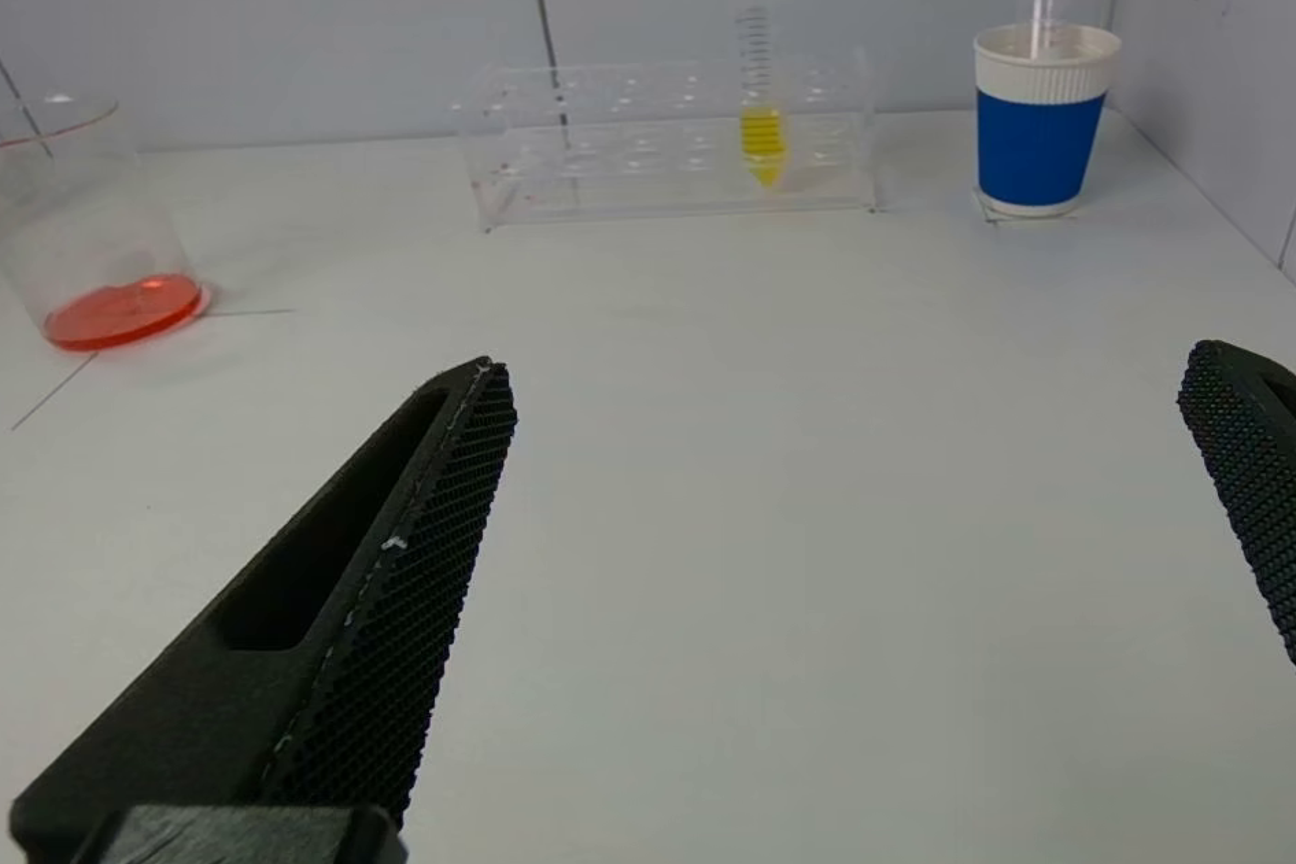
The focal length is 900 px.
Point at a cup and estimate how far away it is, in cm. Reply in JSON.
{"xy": [1042, 69], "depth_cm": 45.1}
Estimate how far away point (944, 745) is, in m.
0.246
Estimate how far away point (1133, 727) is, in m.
0.248
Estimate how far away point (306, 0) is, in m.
0.617
